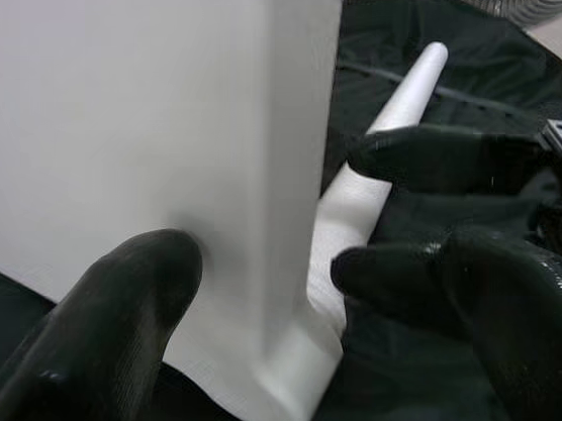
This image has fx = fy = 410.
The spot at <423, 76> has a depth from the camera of 0.325 m.
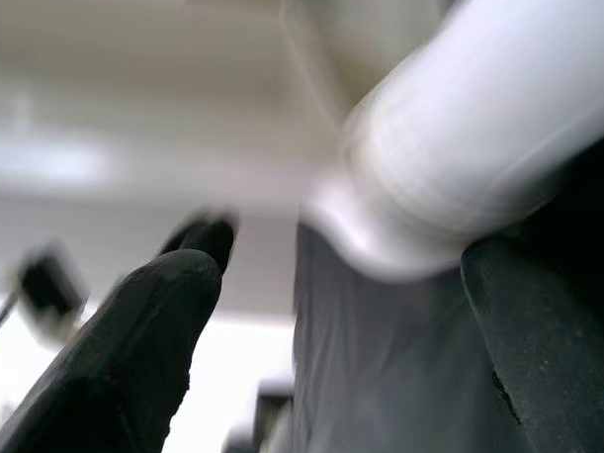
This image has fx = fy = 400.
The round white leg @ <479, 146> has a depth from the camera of 0.076 m.
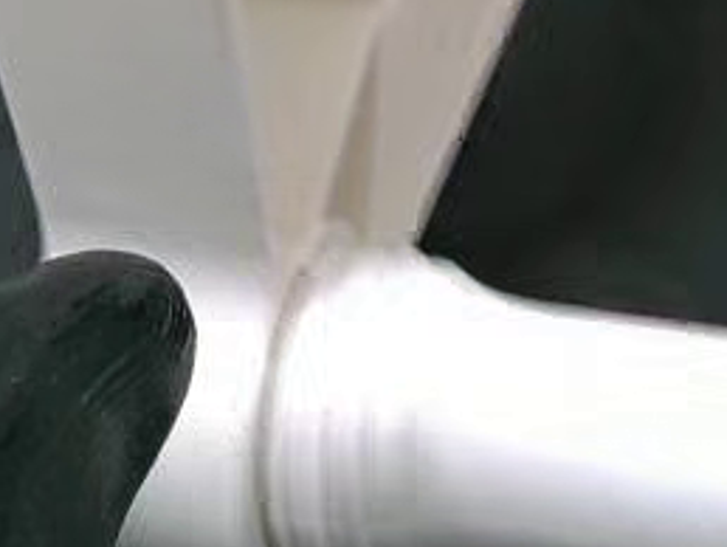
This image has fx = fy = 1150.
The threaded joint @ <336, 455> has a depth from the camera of 0.147 m.
